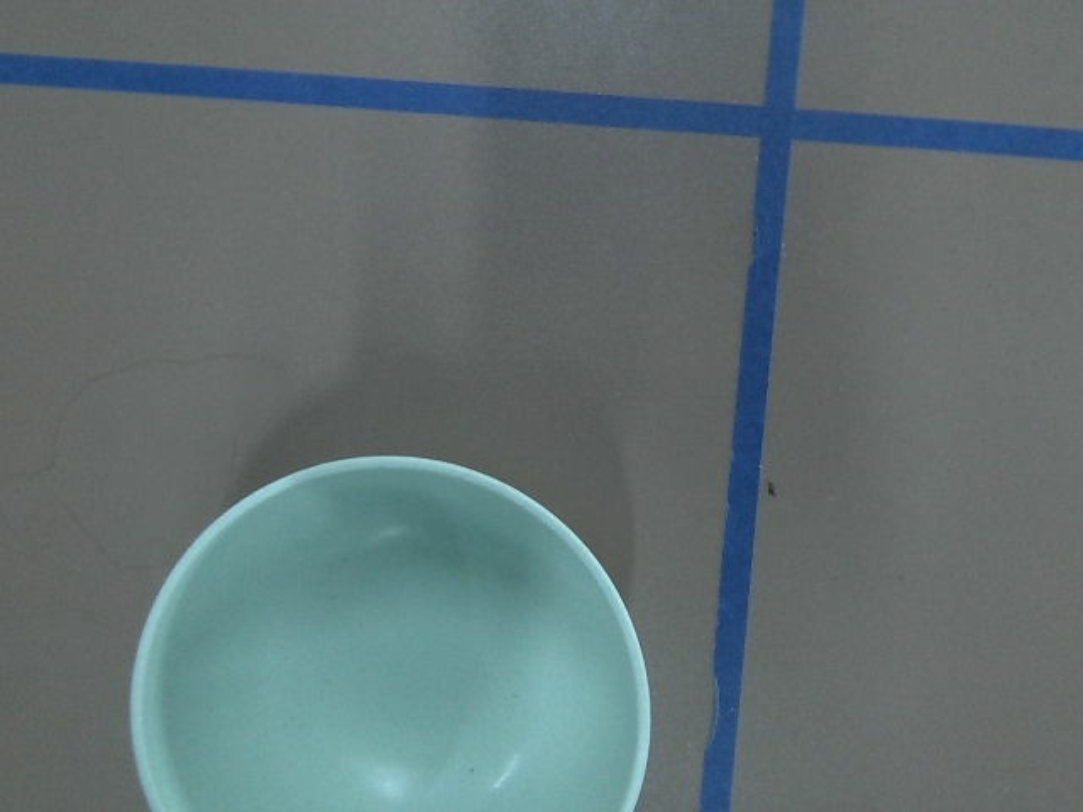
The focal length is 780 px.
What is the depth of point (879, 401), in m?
0.254
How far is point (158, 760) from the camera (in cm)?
20.3
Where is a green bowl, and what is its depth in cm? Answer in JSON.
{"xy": [390, 635], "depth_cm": 25.2}
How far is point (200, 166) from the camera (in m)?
0.256
